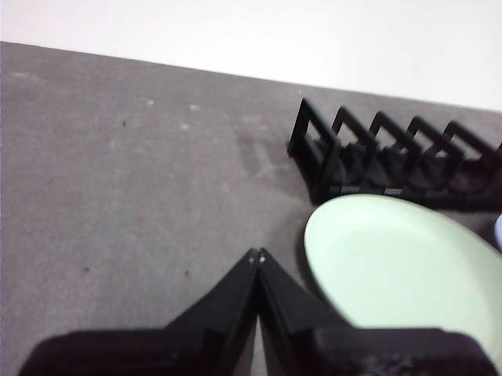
- TCP to the green plate at (408, 262) along tool axis: 181 mm
- the green plate at (408, 262) up/down offset (gripper frame): down by 115 mm
- the green plate at (408, 262) L/R: right
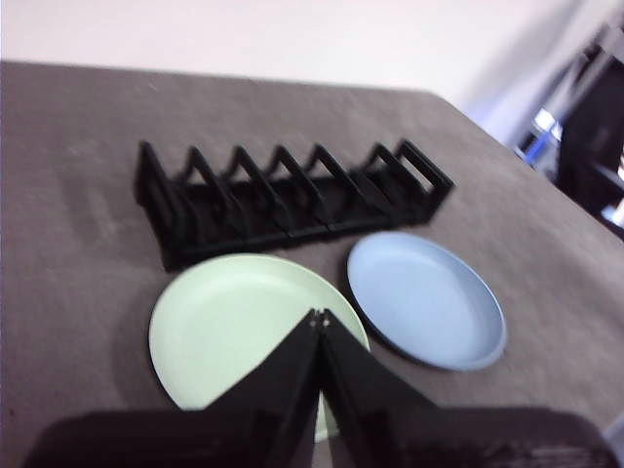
- TCP to the green plate at (252, 332) along tool axis: 252 mm
- the green plate at (252, 332) up/down offset (gripper frame): down by 167 mm
- the green plate at (252, 332) L/R: left
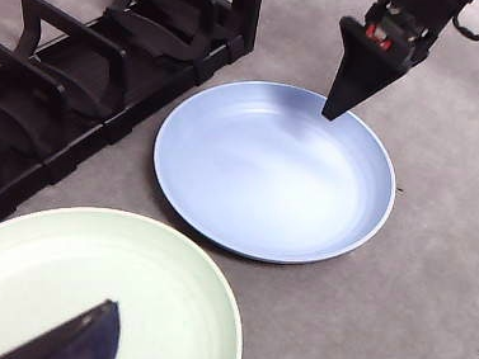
- TCP to the blue plate at (273, 166) along tool axis: 363 mm
- the blue plate at (273, 166) L/R: left
